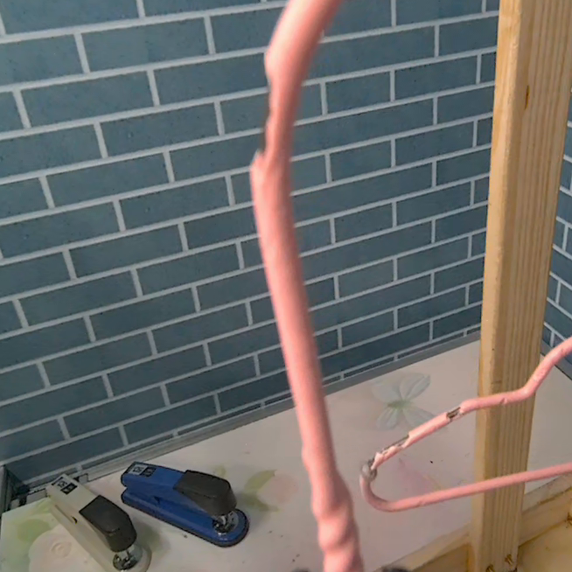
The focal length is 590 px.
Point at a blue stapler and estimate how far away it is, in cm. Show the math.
Position in the image: (190, 499)
Edges: (126, 470), (249, 525)
Apparent size = sqrt((249 - 126)**2 + (525 - 470)**2) = 135 px
True size ~ 14.8 cm
Depth = focal length * true size / apparent size = 590 * 14.8 / 135 = 64.7 cm
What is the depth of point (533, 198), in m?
0.38
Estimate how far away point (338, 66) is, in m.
0.69
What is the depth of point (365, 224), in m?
0.79
